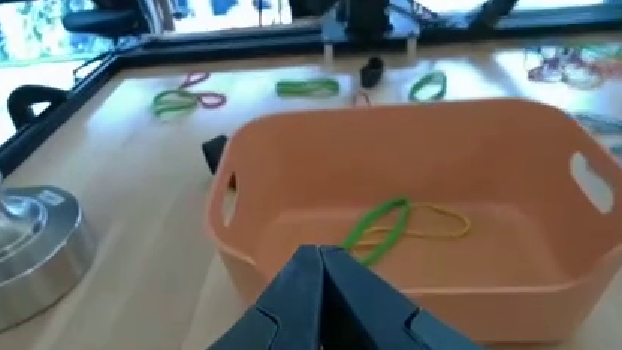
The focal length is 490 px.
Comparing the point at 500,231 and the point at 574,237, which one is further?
the point at 500,231

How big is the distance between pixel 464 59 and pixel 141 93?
40.0 centimetres

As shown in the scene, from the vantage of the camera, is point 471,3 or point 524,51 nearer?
point 524,51

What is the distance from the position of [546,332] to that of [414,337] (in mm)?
204

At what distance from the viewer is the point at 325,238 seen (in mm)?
332

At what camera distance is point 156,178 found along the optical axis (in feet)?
1.387

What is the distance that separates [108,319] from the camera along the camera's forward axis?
286 mm

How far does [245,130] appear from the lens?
31.3cm

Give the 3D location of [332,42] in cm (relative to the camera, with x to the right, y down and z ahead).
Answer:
(2.6, -17.3, 64.2)

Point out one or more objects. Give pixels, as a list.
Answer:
- yellow rubber band (467,225)

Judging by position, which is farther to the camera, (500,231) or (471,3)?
(471,3)

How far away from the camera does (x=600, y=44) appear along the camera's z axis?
23.67 inches

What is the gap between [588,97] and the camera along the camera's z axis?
487mm

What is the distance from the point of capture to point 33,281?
0.287 meters

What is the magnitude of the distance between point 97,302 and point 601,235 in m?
0.292

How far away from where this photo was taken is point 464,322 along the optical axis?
22.8cm

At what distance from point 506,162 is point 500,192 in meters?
0.022

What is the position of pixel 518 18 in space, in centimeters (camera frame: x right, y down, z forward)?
(26.3, -20.1, 65.4)
